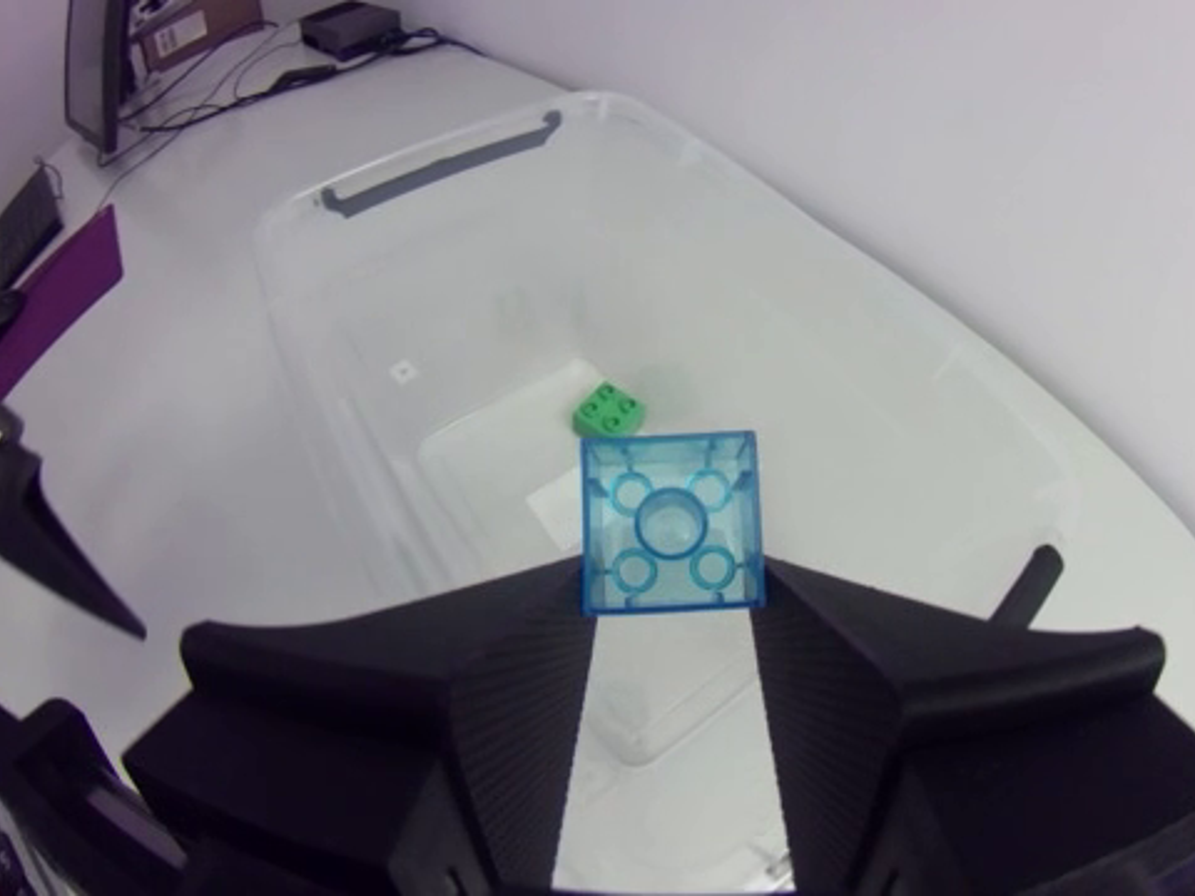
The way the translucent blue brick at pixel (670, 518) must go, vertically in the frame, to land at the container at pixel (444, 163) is up.
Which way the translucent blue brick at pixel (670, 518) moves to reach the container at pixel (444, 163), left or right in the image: left.
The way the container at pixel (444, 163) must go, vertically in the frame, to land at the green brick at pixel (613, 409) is down.
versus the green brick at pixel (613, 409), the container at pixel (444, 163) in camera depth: closer
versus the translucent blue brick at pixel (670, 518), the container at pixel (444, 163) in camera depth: farther
